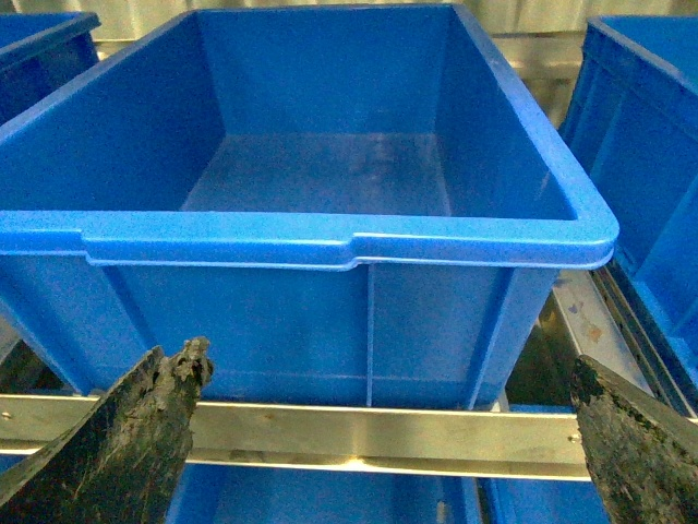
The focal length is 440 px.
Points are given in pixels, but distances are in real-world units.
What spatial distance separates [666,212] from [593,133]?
0.17m

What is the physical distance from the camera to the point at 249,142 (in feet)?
2.08

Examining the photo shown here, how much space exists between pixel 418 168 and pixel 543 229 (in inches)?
15.94

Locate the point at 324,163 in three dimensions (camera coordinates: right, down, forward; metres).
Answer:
(-0.034, -0.140, 0.586)

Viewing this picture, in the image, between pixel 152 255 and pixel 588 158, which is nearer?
pixel 152 255

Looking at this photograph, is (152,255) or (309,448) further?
(309,448)

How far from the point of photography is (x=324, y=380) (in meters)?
0.28

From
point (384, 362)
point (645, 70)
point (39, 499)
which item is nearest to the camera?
point (39, 499)

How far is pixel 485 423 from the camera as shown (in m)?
0.28

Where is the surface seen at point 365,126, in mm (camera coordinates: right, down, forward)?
(24, -206, 636)

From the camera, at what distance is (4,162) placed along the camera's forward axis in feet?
0.83

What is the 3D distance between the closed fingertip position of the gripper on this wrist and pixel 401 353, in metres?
0.15

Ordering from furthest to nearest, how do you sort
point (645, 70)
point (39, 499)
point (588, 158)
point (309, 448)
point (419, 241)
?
point (588, 158) → point (645, 70) → point (309, 448) → point (419, 241) → point (39, 499)

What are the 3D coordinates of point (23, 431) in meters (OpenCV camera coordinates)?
(-0.240, 0.121, 0.316)

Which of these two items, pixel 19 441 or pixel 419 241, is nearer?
pixel 419 241

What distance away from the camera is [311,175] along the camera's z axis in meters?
0.56

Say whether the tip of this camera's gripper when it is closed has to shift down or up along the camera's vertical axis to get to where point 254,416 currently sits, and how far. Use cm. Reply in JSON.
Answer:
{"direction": "down", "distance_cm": 7.7}

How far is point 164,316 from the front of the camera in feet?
0.77

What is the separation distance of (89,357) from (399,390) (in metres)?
0.20

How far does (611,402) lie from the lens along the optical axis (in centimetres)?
8.3

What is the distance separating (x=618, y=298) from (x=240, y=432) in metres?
0.33

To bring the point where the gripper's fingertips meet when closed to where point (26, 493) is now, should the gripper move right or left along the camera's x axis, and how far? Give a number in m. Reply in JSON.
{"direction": "left", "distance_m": 0.053}

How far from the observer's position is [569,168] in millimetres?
213

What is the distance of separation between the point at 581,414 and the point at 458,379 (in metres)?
0.18

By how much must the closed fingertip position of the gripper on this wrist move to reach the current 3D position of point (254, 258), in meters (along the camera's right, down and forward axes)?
(-0.047, -0.026, 0.079)

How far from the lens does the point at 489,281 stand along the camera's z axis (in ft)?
0.67
